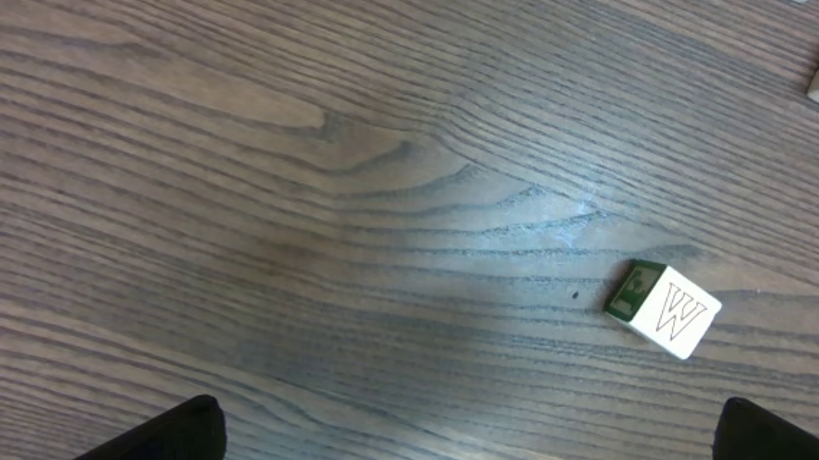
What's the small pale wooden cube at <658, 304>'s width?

Probably around 3.8 centimetres.

